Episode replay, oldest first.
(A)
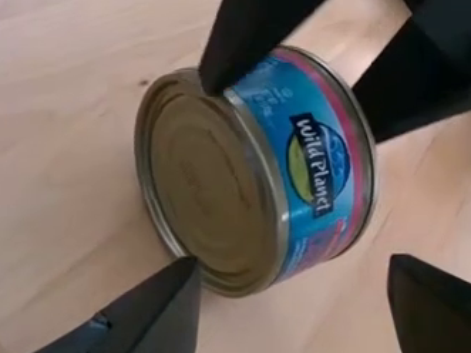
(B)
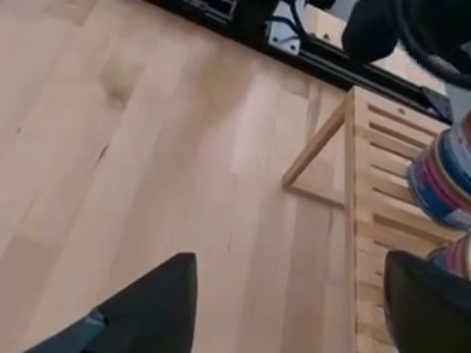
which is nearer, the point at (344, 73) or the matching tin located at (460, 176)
the matching tin located at (460, 176)
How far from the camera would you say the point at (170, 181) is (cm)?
53.6 centimeters
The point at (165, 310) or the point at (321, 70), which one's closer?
the point at (165, 310)
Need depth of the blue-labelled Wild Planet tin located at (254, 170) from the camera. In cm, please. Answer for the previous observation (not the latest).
13.4 centimeters
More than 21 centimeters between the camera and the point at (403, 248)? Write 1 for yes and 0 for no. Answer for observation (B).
1
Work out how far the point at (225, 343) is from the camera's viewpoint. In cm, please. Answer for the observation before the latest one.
18.6 centimeters
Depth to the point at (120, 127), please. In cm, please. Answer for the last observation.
55.4 centimeters
